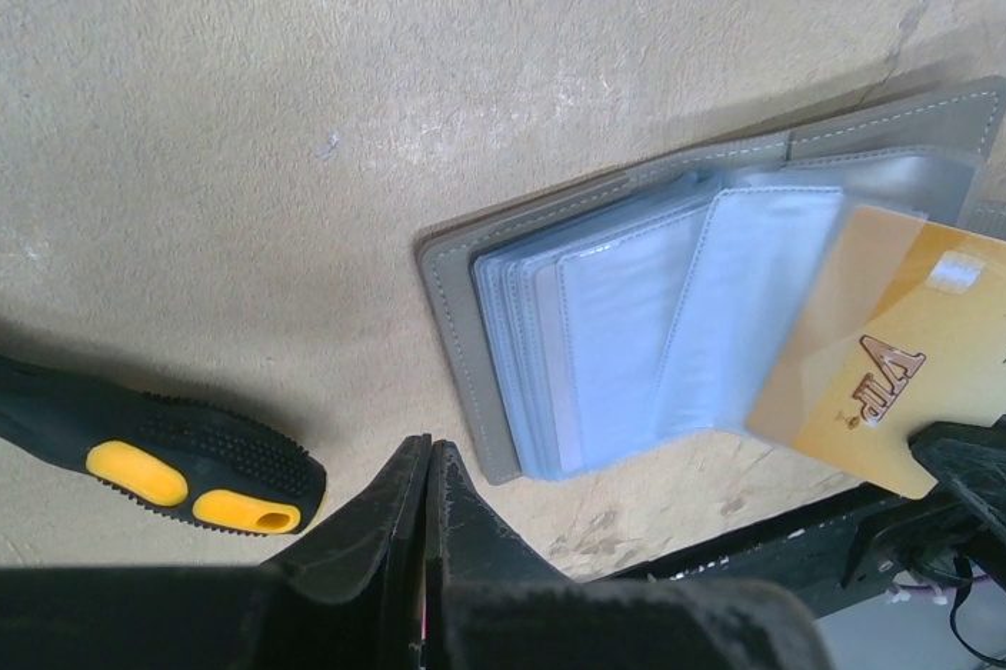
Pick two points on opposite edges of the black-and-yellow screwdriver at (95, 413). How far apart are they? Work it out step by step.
Real size ~ 2.1 cm
Endpoints: (76, 472), (106, 381)
Size in the image = sqrt((106 - 76)**2 + (472 - 381)**2) = 96 px
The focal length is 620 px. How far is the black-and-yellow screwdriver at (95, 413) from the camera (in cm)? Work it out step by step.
Depth = focal length * real size / size in the image = 620 * 2.1 / 96 = 13.6 cm
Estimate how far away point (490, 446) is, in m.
0.21
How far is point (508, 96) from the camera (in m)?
0.14
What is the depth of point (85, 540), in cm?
18.6
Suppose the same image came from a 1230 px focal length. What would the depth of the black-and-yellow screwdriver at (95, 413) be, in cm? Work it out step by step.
Depth = focal length * real size / size in the image = 1230 * 2.1 / 96 = 26.9 cm
